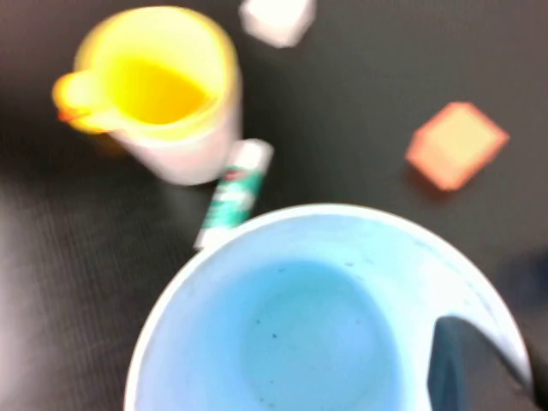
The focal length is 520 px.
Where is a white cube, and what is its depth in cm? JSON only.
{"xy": [278, 21], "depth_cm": 42.4}
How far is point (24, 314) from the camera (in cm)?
35.6
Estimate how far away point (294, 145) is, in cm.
40.3
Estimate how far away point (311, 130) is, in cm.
40.7
